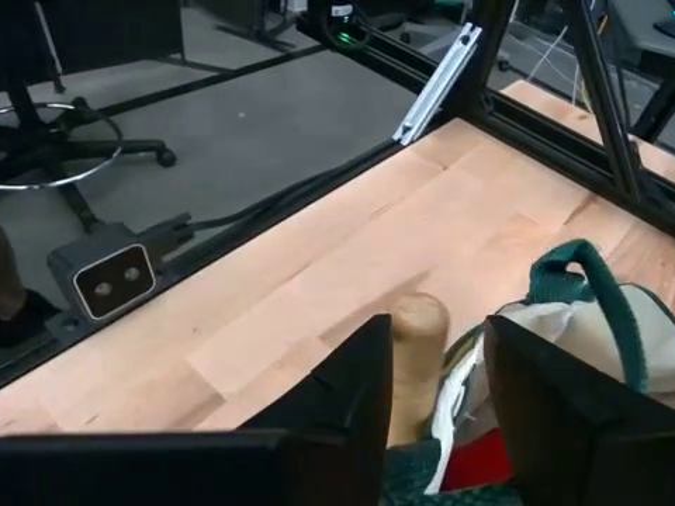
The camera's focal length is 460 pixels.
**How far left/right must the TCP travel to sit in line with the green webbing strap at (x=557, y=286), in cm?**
right 4.8

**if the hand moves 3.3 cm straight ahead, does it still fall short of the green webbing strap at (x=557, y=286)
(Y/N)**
Y.

